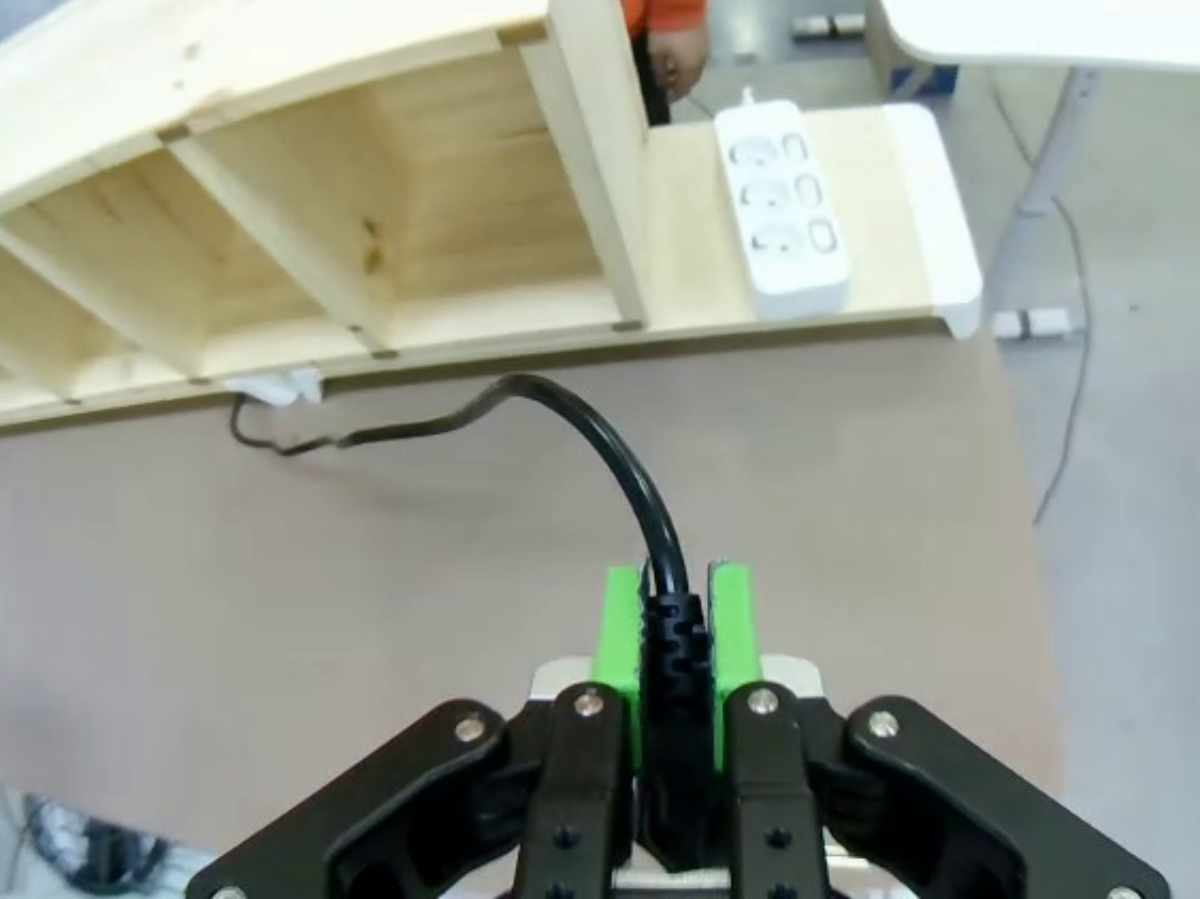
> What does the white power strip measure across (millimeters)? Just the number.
68
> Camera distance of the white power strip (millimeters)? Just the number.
521
